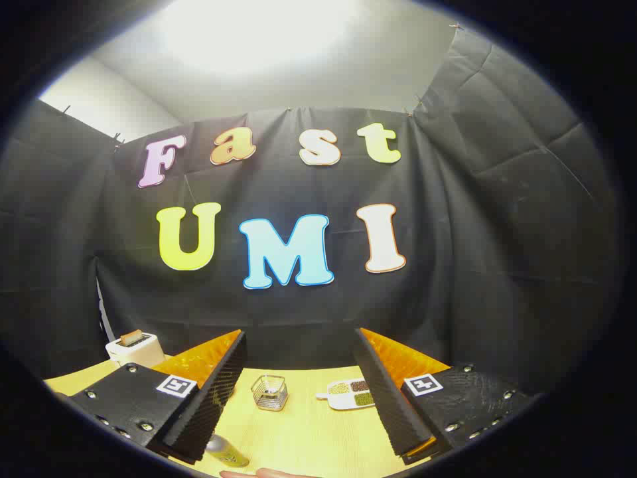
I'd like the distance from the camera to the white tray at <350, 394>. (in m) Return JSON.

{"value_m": 0.452}

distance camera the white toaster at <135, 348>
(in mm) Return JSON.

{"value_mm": 401}

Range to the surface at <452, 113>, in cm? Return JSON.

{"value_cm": 65.2}

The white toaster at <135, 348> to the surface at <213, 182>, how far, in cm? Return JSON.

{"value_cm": 81.5}

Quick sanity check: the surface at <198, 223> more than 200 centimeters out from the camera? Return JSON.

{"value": false}

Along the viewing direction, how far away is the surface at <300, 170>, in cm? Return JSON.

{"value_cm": 87.3}

